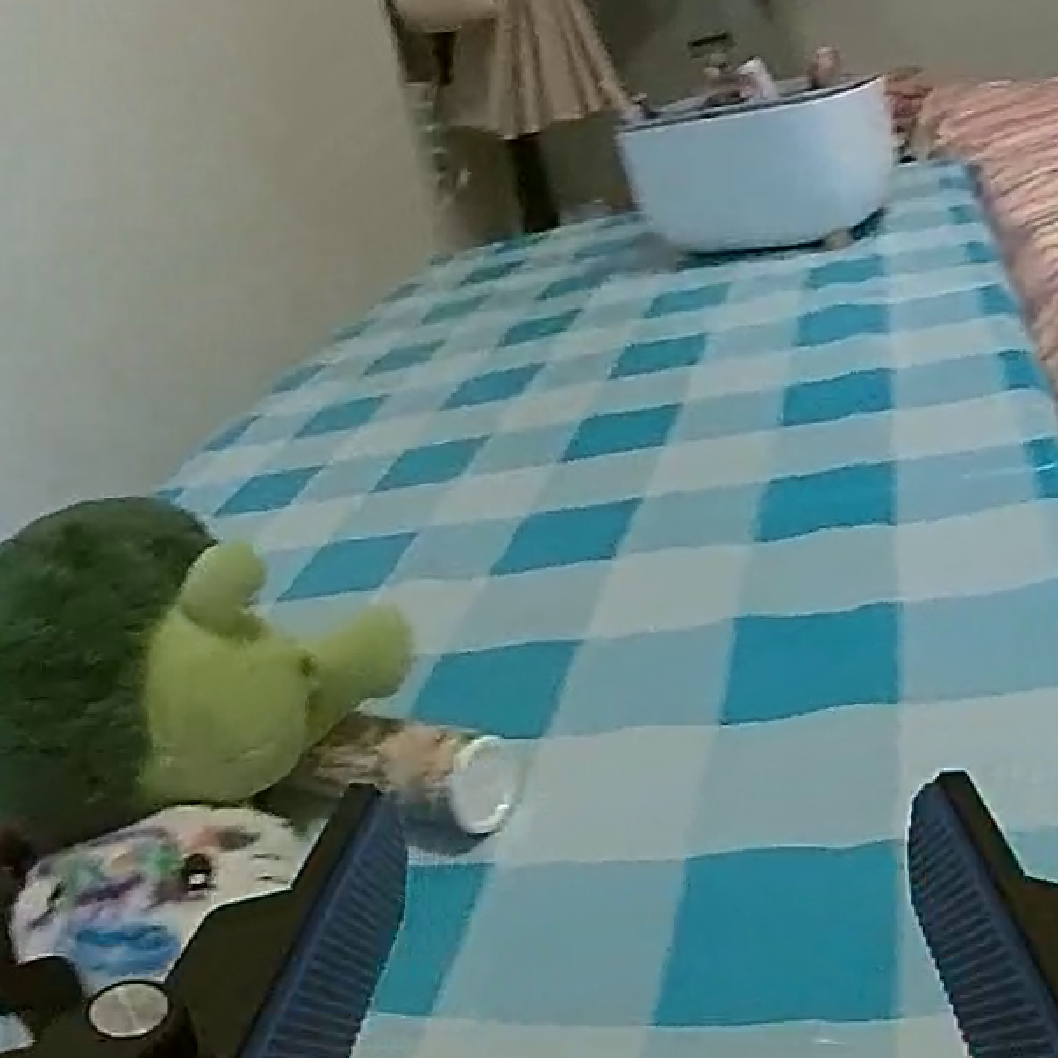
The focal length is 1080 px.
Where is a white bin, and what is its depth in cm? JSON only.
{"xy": [779, 172], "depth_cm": 74.8}
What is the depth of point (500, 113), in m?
1.780
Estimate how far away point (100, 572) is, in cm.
25.7
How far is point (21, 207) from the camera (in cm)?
80.8
